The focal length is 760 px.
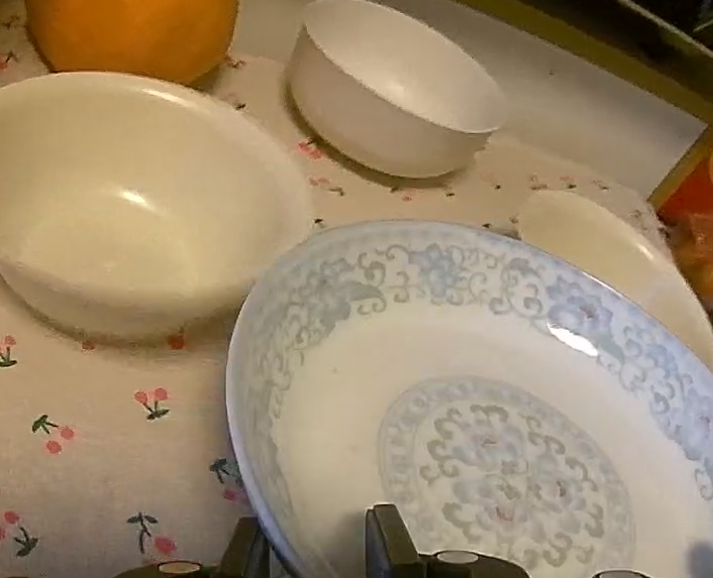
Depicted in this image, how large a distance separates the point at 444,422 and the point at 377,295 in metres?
0.044

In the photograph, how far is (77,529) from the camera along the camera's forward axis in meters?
0.179

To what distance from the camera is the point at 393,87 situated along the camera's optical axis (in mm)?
396

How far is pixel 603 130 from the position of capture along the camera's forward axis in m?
0.501

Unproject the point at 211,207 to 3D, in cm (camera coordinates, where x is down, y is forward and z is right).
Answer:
(-2.9, 25.9, -5.0)

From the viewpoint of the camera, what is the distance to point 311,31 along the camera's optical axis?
0.352 metres

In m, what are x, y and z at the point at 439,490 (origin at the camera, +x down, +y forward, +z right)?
(0.053, 0.192, 0.022)

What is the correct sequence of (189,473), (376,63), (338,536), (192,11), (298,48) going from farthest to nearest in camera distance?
(376,63), (298,48), (192,11), (189,473), (338,536)

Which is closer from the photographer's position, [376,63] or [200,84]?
[200,84]

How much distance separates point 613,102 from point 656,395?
0.306 metres

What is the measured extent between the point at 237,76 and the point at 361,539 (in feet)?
0.878

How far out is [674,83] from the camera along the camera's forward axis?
477 millimetres

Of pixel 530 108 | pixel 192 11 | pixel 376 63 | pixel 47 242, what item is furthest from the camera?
pixel 530 108

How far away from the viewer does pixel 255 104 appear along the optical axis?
0.357 meters

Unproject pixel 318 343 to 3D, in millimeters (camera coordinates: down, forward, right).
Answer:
(15, 209, -11)

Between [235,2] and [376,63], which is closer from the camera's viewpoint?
[235,2]

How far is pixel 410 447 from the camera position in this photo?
0.199 metres

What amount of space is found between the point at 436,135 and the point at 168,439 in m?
0.185

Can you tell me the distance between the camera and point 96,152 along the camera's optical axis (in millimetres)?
249

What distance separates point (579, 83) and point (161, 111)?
313mm

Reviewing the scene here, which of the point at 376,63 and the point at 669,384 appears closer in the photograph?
the point at 669,384

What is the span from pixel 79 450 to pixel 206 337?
6.4 cm

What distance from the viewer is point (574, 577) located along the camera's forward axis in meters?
0.186
